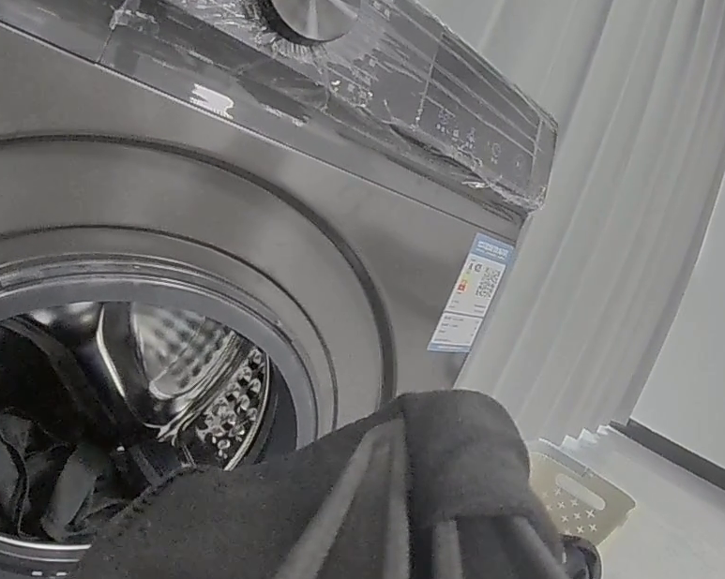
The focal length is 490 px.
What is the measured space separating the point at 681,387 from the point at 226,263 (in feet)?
8.319

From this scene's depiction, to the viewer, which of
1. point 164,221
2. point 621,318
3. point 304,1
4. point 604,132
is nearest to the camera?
point 304,1

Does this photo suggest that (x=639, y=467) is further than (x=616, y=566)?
Yes

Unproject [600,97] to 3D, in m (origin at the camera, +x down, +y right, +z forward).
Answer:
(-0.491, 0.636, 1.129)

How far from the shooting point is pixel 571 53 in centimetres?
99.6

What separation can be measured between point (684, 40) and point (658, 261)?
2.955 feet

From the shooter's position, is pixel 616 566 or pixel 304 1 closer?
pixel 304 1

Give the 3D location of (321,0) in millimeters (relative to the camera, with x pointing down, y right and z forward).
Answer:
(-148, -24, 222)

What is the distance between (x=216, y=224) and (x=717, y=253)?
101.14 inches

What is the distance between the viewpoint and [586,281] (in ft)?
4.779

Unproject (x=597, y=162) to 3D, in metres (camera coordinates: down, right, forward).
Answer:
(-0.338, 0.662, 1.238)

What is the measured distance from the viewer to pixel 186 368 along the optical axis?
0.651 metres

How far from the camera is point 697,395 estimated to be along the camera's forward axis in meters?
2.091

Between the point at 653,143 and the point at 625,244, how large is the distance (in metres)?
0.366

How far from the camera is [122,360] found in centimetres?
57.6

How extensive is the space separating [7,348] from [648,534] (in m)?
1.767

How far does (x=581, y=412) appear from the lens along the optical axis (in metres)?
1.876

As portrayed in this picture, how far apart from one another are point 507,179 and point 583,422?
1.876 m

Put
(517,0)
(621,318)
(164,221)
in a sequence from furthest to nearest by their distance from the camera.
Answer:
(621,318) → (517,0) → (164,221)

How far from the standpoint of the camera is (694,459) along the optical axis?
2.058m

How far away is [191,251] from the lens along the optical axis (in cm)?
27.5

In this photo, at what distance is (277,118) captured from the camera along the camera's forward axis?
253 millimetres

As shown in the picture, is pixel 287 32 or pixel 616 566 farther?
pixel 616 566
